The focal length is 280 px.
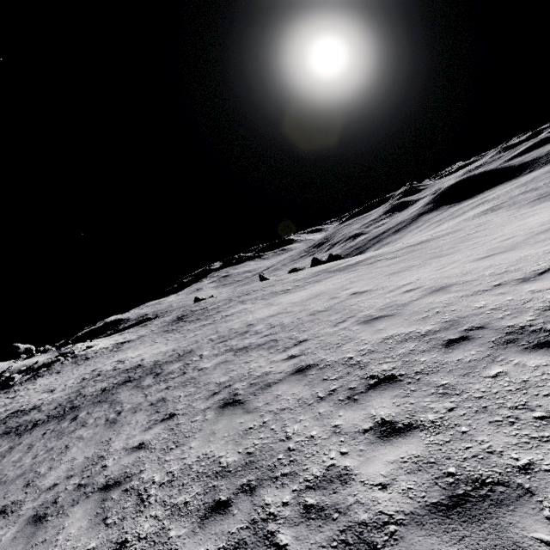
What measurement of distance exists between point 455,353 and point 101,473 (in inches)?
287

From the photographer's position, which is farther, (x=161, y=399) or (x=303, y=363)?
(x=161, y=399)

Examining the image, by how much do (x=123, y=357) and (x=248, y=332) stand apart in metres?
18.6

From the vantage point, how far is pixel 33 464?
8.69 meters

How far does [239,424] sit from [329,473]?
2485 mm

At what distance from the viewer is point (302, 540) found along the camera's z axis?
8.17ft

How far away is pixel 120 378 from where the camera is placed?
16875 millimetres

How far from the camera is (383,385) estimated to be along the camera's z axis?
416 centimetres

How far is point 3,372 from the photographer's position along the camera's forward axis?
3900cm

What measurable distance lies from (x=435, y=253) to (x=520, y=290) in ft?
28.8

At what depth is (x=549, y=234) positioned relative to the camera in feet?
24.7

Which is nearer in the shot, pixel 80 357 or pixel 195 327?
pixel 195 327

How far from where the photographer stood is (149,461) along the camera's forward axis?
17.9 feet

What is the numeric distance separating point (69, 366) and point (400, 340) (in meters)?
44.7

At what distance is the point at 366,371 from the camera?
4766 millimetres

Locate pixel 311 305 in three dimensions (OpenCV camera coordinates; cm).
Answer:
(175, 146, 1315)

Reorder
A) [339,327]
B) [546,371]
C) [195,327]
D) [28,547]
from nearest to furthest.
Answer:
[546,371] → [28,547] → [339,327] → [195,327]

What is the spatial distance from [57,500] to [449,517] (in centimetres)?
737

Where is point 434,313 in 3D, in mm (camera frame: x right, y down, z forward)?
(3326, 798, 5738)

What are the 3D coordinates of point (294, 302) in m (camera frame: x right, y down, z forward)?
(1.14, 1.60, 16.28)

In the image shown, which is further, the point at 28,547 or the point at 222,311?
the point at 222,311

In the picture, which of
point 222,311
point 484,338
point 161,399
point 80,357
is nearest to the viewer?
point 484,338

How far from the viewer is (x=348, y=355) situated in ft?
18.8
